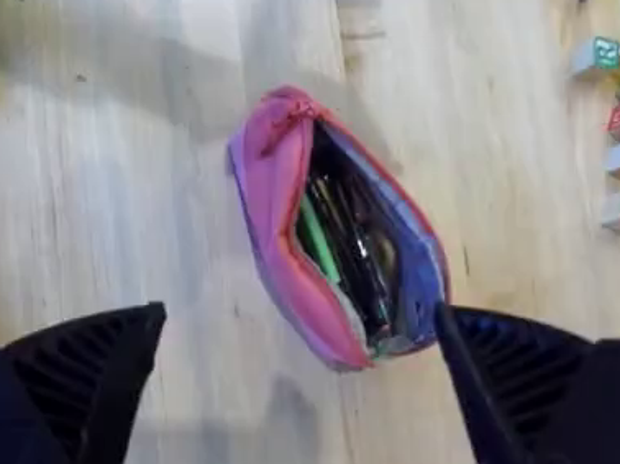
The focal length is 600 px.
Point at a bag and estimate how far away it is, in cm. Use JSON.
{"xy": [350, 258], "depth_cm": 47.0}
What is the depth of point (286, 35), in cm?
51.8
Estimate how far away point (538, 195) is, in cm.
56.7
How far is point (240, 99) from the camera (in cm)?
49.9
